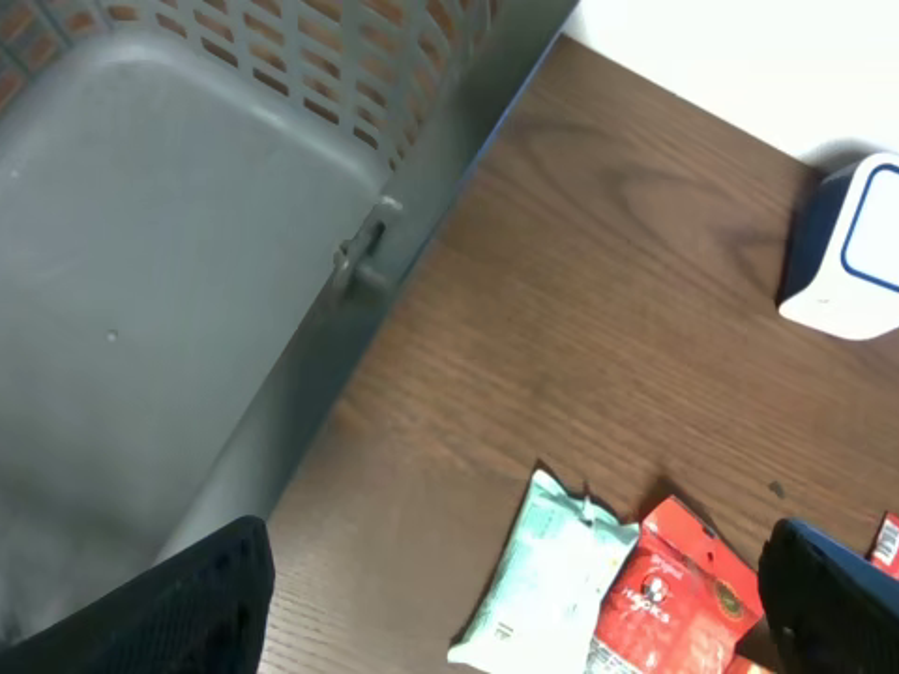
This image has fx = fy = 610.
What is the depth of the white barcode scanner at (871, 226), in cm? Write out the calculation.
True size ≈ 13.9 cm
Edges: (830, 332), (898, 158)
Size in the image = sqrt((898 - 830)^2 + (332 - 158)^2) = 187 px
Distance = focal length * true size / size in the image = 610 * 13.9 / 187 = 45.3 cm
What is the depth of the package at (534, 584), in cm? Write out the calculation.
True size ≈ 7.1 cm
Edges: (497, 567), (597, 614)
Size in the image = sqrt((597 - 497)^2 + (614 - 567)^2) = 110 px
Distance = focal length * true size / size in the image = 610 * 7.1 / 110 = 39.4 cm
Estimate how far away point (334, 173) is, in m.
0.408
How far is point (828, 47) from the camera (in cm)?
42.2
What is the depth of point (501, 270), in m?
0.449
